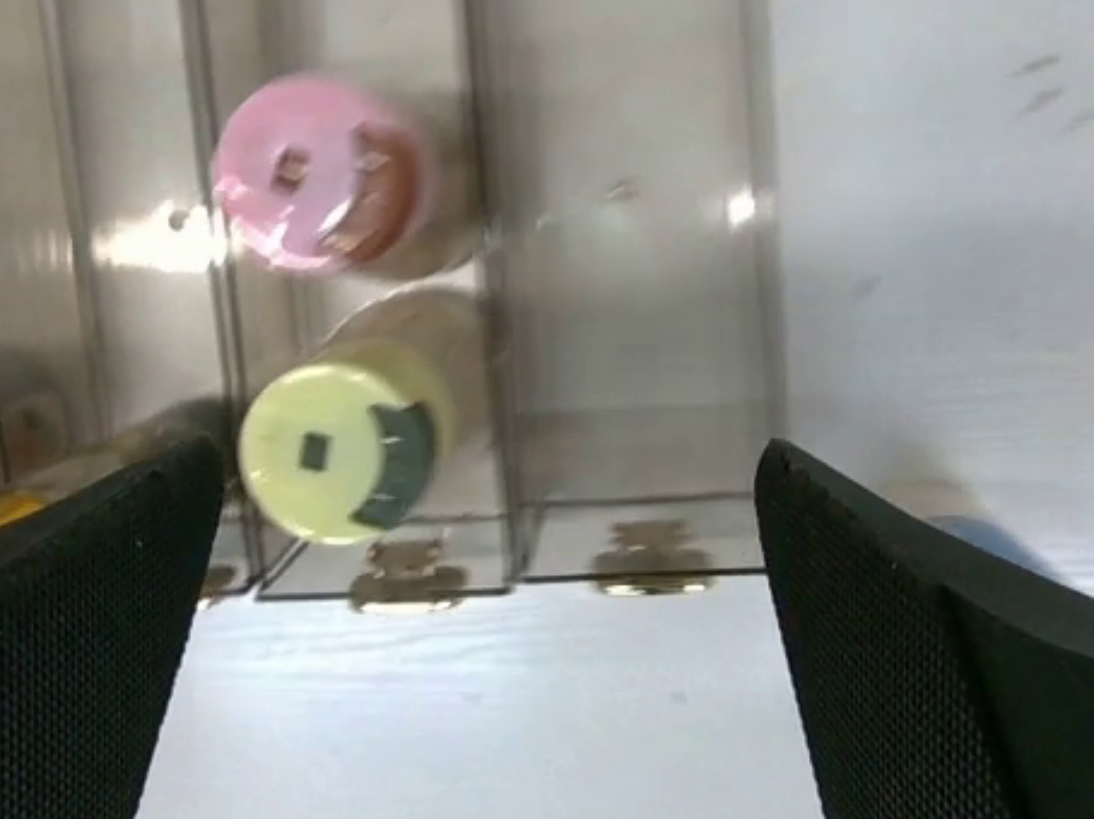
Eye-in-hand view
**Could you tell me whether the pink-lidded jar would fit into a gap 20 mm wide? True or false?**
False.

